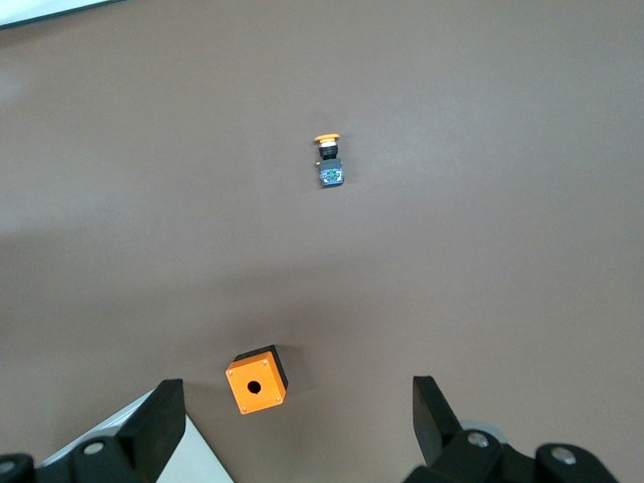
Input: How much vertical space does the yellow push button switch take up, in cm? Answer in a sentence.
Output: It stands 6 cm high.
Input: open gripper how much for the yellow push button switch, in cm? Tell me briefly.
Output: Maybe 9 cm.
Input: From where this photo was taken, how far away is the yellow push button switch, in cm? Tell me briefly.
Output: Roughly 61 cm.
